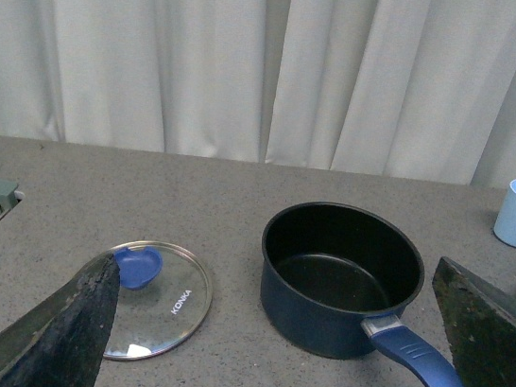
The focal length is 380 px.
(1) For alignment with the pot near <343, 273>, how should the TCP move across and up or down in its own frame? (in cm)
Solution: You'd move 12.5 cm right and 25.8 cm down.
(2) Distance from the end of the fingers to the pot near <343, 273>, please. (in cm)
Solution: 40.8 cm away.
